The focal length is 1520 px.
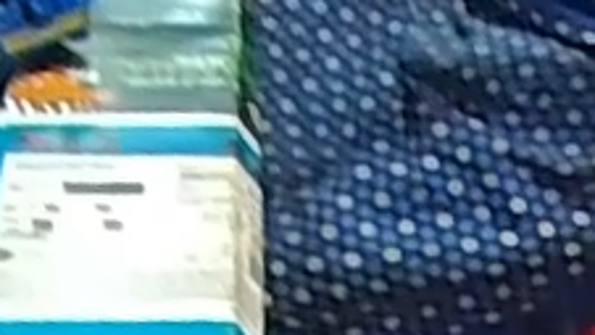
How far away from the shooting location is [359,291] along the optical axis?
108.3 centimetres

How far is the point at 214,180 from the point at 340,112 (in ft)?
2.024

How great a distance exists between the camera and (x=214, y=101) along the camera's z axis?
0.752 m

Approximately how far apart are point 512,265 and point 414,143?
0.117 m

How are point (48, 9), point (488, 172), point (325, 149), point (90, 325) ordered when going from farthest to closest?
point (325, 149) > point (488, 172) > point (48, 9) > point (90, 325)

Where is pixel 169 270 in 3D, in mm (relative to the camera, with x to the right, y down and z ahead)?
(-51, 41, 616)

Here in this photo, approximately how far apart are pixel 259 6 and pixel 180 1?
1.912ft

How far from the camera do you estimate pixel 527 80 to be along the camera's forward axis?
3.574 feet

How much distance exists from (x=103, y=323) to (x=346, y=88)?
74.9cm

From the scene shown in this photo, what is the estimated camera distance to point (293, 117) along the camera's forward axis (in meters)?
1.324

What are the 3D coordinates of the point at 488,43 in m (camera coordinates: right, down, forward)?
(0.147, -0.096, 1.166)

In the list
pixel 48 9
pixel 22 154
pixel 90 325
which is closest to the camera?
pixel 90 325

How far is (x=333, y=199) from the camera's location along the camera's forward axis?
3.644 ft

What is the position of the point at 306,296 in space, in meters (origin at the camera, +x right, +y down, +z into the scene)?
(0.007, 0.092, 1.093)

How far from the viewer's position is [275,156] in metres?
1.291

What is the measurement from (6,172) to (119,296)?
0.114 metres

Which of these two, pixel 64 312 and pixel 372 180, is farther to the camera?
pixel 372 180

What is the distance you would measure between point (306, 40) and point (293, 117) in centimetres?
9.1

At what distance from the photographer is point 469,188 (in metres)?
1.064

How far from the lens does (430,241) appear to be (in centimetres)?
106.5

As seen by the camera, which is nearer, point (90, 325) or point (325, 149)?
point (90, 325)

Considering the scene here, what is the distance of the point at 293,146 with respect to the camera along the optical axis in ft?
4.246

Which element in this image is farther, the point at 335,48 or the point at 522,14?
the point at 335,48
